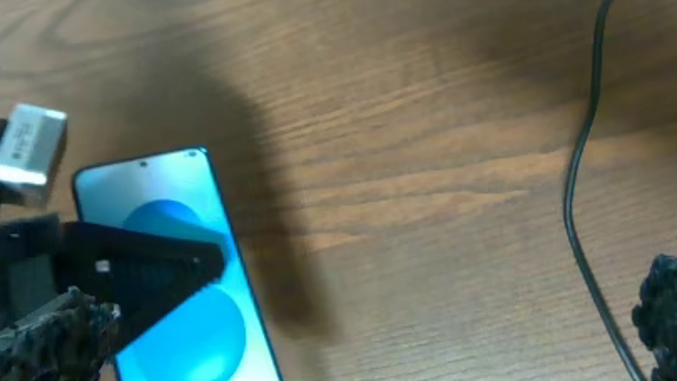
<question>Is the phone @ (199, 380) less than 11 inches from the gripper's fingertips? Answer yes or no.</question>
<answer>yes</answer>
